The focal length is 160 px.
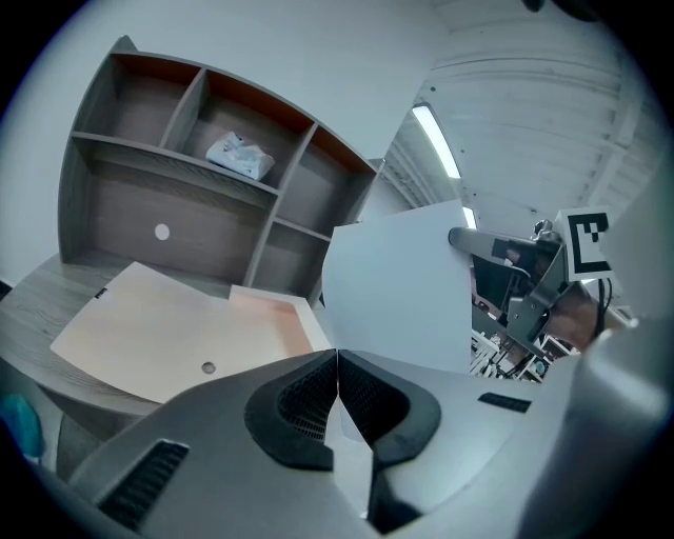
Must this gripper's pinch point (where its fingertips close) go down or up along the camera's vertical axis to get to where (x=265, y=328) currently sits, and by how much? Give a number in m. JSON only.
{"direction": "down", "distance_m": 0.099}

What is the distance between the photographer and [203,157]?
0.312 meters

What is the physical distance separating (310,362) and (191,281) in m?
0.539

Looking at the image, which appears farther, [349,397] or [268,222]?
[268,222]

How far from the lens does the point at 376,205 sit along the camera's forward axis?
3720 mm

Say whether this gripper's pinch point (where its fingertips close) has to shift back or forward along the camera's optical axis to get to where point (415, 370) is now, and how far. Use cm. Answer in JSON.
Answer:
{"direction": "back", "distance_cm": 3.8}

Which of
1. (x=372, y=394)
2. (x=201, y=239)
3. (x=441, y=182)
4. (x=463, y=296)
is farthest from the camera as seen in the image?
(x=441, y=182)

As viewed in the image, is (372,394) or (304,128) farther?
(304,128)

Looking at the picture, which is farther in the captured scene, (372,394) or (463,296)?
(463,296)

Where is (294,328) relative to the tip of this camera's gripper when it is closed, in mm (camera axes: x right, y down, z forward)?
(-121, 107, 315)

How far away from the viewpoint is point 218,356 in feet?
0.852

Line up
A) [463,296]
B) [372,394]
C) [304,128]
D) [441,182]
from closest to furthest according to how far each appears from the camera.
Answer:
[372,394] → [463,296] → [304,128] → [441,182]

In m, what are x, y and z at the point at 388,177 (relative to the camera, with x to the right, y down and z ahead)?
(1.223, -2.179, 3.245)

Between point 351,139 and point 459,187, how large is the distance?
308.3cm

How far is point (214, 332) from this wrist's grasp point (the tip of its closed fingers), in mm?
356

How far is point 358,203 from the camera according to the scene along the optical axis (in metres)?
0.521

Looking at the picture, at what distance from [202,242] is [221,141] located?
12.28 inches

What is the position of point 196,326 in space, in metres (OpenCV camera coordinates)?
(-0.313, 0.125, 0.283)

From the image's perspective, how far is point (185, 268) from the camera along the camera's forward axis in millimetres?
423

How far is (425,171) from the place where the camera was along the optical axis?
2.525 metres

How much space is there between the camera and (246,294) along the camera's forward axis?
16.38 inches

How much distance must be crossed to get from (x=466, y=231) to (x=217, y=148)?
19.18 inches

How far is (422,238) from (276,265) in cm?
54.1

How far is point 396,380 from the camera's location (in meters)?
0.064

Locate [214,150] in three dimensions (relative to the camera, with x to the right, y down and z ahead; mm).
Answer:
(-267, -271, 250)

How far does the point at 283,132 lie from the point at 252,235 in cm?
35.1

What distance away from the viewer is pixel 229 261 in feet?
1.629
